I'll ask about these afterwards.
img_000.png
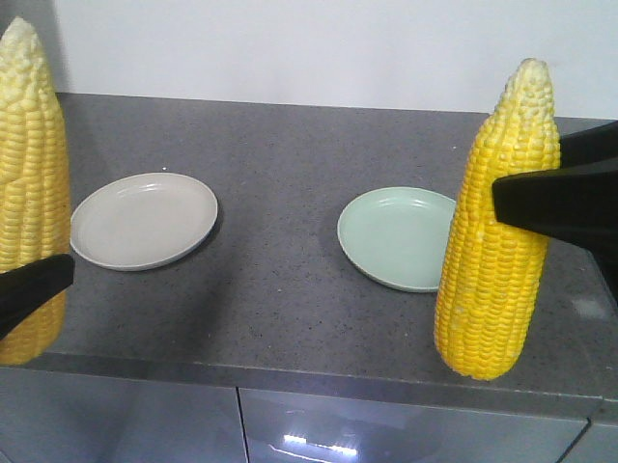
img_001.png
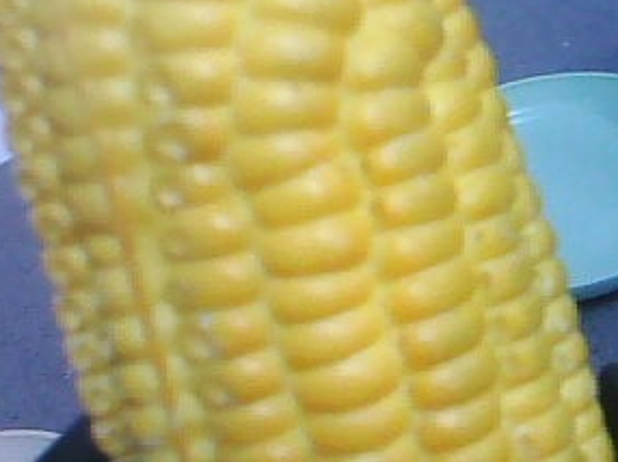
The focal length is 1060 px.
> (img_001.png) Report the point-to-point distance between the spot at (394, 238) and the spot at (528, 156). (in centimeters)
55.9
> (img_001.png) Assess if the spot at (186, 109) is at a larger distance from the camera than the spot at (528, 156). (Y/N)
N
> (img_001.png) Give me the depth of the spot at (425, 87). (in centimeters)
8.6
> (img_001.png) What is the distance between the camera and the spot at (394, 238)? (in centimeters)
8.5
